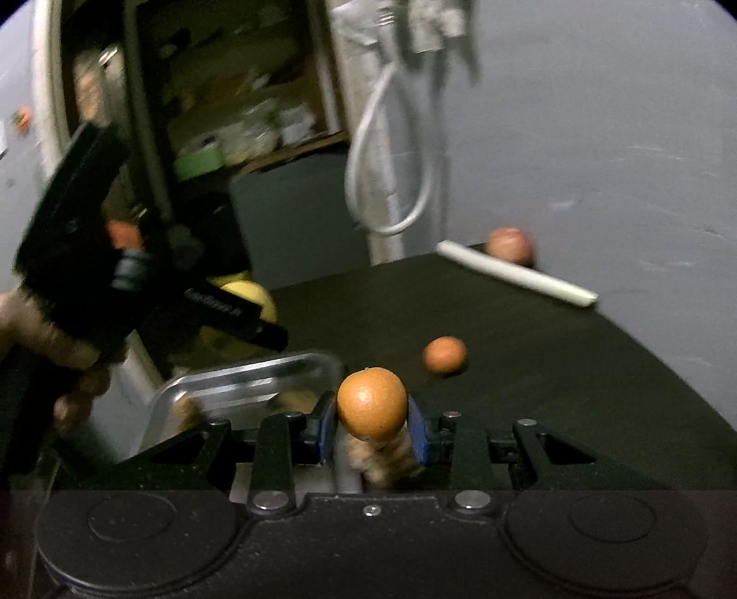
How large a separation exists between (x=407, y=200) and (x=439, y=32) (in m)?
0.388

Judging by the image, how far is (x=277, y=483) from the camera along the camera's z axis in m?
0.062

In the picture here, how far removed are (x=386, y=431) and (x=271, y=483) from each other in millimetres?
64

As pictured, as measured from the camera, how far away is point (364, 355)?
13.72 inches

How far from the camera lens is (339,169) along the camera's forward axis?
1.056 metres

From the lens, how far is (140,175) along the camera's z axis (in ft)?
3.672

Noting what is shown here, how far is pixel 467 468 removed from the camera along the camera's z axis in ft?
0.226

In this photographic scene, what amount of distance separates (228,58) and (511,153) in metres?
1.842

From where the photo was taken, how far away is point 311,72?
1520mm

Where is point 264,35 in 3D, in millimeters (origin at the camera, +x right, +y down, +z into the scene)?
(-612, -1575, 1377)

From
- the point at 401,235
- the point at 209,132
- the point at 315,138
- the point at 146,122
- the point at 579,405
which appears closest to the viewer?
the point at 579,405

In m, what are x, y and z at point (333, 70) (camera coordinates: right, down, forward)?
(-0.217, -1.314, 1.490)

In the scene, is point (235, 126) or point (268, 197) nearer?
point (268, 197)

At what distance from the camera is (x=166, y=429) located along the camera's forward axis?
282 millimetres

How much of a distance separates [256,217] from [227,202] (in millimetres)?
668

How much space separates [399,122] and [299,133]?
125.5 cm

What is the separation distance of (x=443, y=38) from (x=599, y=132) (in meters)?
0.369

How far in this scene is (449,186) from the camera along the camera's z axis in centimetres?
66.4

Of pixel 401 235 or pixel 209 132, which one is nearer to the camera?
pixel 401 235

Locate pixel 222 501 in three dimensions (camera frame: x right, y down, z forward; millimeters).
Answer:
(-27, 33, 51)

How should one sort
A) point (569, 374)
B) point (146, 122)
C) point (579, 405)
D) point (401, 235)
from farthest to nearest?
point (146, 122)
point (401, 235)
point (569, 374)
point (579, 405)

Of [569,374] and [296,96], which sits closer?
[569,374]

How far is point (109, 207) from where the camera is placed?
114.6 cm
